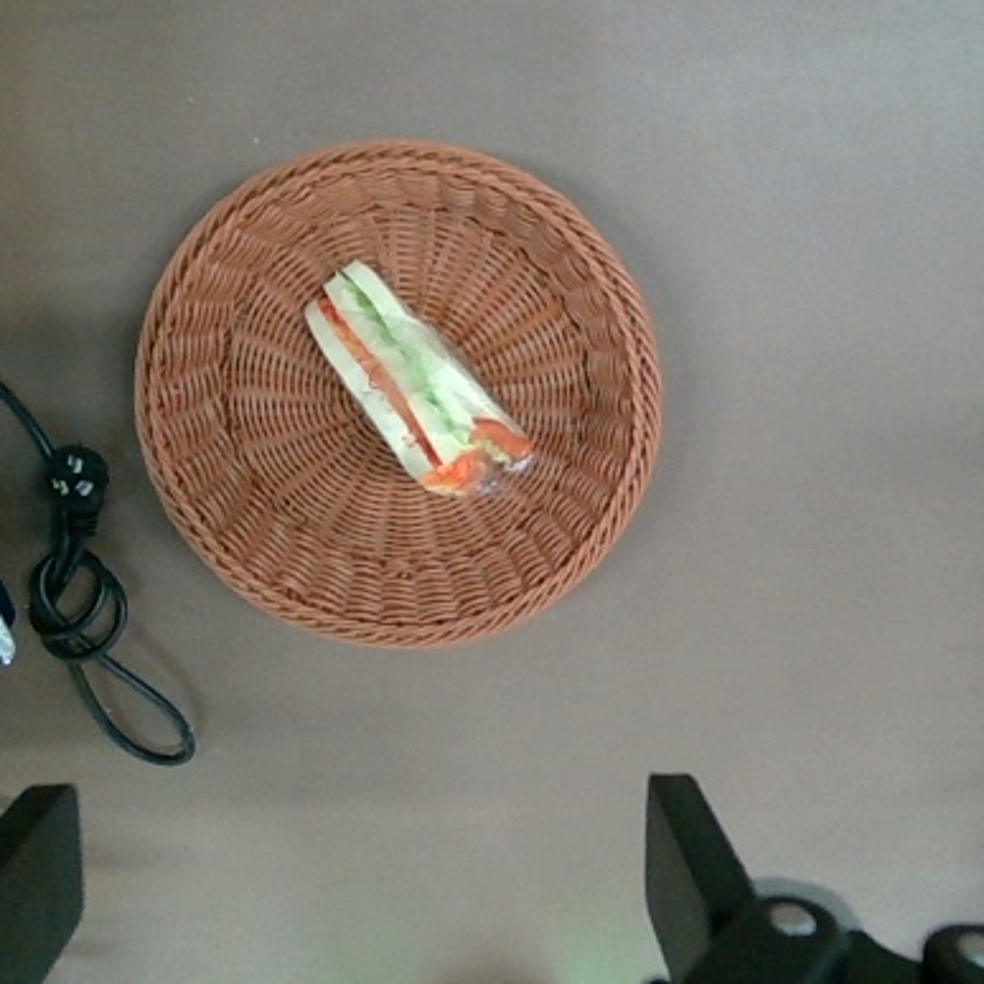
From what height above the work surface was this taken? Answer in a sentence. The camera is at 59.1 centimeters.
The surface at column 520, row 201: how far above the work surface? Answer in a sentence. Its height is 4.2 centimeters.
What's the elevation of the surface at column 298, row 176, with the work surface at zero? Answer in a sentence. It's 4.3 centimeters up.
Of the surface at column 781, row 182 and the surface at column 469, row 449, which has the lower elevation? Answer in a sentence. It's the surface at column 781, row 182.
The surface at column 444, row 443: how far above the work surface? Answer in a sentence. Its height is 9.5 centimeters.
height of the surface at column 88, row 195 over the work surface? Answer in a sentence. It's 0.0 centimeters up.
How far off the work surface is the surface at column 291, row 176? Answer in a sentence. Its height is 4.1 centimeters.
